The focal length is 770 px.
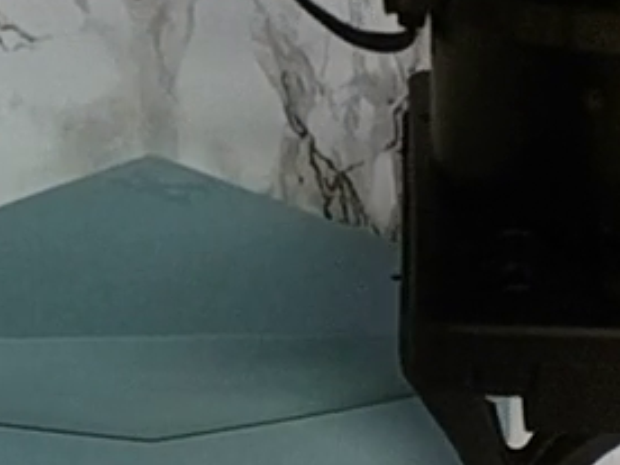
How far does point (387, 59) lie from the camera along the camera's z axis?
0.815 ft

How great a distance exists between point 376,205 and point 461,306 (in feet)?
0.41

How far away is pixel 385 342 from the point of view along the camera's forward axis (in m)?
0.23

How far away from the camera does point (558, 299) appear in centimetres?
11.3

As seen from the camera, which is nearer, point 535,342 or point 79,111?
point 535,342

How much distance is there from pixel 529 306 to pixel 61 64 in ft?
0.54

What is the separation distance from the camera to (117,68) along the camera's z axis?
0.23 m

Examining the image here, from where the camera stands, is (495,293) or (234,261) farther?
(234,261)

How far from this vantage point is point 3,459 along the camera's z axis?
0.19 m

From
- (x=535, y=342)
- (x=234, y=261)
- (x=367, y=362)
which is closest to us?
(x=535, y=342)

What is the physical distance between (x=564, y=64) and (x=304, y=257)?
0.11 meters

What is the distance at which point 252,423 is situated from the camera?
0.699ft

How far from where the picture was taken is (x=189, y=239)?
19.3 centimetres

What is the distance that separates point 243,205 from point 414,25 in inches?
2.82

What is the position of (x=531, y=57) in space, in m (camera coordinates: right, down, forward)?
(0.034, -0.026, 0.113)

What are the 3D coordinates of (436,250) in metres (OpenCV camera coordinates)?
(0.021, 0.003, 0.125)

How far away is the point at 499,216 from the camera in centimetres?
13.1

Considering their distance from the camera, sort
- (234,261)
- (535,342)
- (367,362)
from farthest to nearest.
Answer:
(367,362), (234,261), (535,342)

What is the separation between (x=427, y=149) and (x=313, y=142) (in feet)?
0.28

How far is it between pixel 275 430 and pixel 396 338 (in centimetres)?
4.5

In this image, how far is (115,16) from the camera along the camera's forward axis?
228 millimetres

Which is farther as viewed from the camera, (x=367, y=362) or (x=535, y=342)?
(x=367, y=362)

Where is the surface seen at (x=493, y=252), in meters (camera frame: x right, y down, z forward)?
(0.030, 0.003, 0.123)
